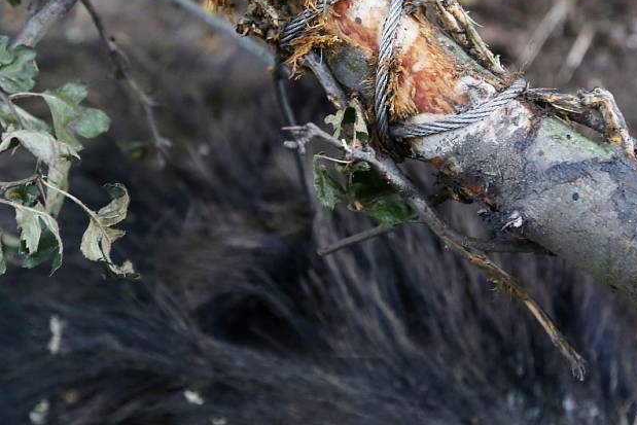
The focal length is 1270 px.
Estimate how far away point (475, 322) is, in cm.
44.7
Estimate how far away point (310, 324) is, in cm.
45.6
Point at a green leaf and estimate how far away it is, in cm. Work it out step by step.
Location: (107, 232)
Endpoints: (108, 269), (111, 185)
Apparent size = sqrt((111 - 108)^2 + (269 - 185)^2) = 84 px
Real size: about 2.3 cm
Distance = focal length * real size / apparent size = 1270 * 2.3 / 84 = 34.8 cm
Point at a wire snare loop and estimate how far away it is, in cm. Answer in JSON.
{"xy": [383, 41], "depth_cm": 32.9}
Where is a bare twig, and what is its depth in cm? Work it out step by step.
Location: (448, 235)
Endpoints: (310, 124), (584, 362)
Apparent size = sqrt((584 - 310)^2 + (362 - 124)^2) = 363 px
Real size: about 9.6 cm
Distance = focal length * real size / apparent size = 1270 * 9.6 / 363 = 33.6 cm
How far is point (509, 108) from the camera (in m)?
0.33
